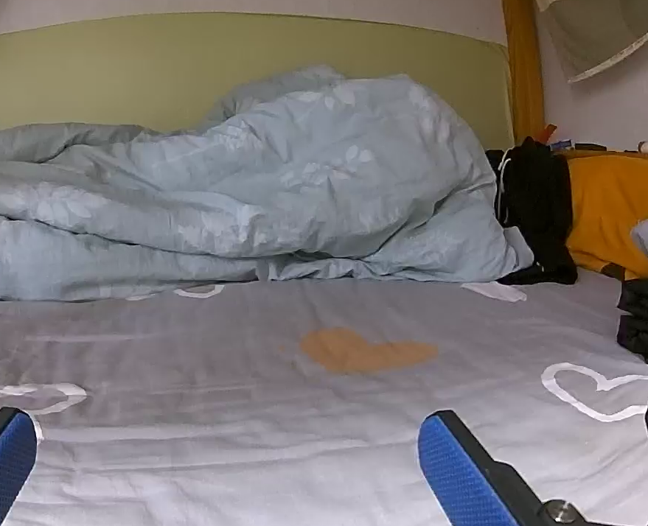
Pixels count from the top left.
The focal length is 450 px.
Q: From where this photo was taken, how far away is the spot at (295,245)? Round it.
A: 25 inches
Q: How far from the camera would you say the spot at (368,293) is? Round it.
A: 24 inches
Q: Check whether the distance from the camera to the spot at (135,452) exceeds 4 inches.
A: yes
